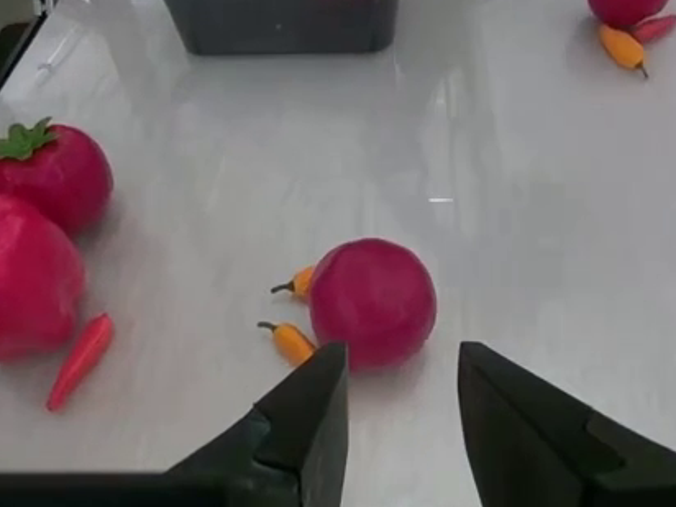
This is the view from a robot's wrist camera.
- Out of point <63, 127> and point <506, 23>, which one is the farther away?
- Point <506, 23>.
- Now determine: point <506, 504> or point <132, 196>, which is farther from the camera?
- Point <132, 196>.
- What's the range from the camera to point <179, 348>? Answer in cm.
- Roughly 30 cm.
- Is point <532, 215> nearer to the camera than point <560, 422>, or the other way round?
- Point <560, 422>.
